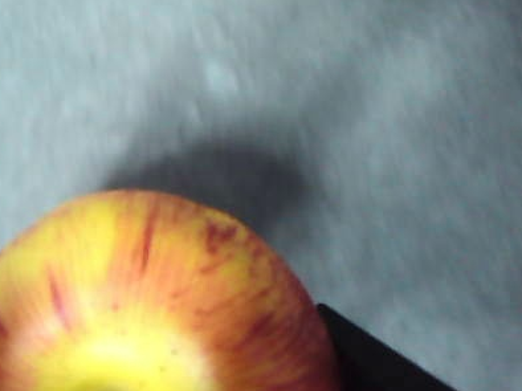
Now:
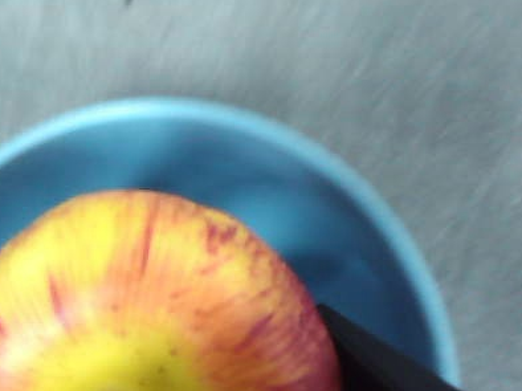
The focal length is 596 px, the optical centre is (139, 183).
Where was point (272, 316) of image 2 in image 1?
moved
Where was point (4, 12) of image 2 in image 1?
out of view
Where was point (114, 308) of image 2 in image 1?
moved
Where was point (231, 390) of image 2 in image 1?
moved
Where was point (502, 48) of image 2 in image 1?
out of view
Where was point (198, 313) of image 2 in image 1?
moved
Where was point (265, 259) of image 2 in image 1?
moved
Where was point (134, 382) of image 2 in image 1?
moved
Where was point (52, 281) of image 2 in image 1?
moved
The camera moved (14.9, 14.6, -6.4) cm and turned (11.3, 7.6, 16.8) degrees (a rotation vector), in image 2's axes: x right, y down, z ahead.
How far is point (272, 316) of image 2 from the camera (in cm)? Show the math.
Match in image 1: it moved, so can't triangulate
Depth by eye: about 8.6 cm
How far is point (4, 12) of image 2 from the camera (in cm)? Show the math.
Match in image 1: out of view, so can't triangulate
Depth by eye: about 20.1 cm
